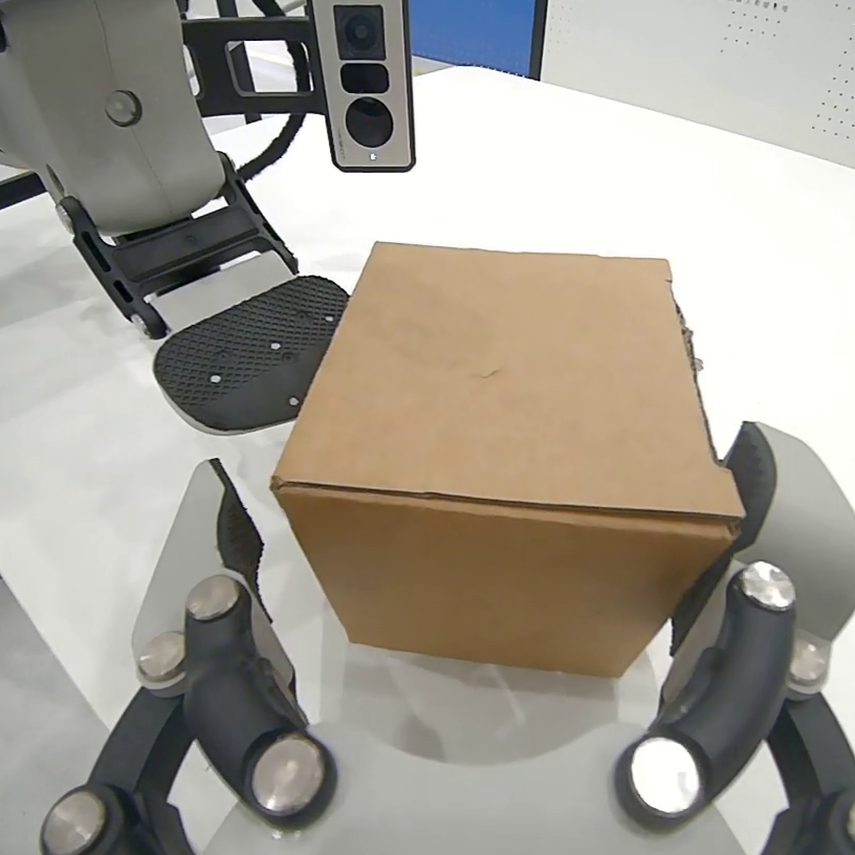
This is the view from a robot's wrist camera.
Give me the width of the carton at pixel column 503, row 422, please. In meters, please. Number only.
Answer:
0.080
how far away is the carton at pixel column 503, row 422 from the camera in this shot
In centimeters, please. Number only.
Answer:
9.7
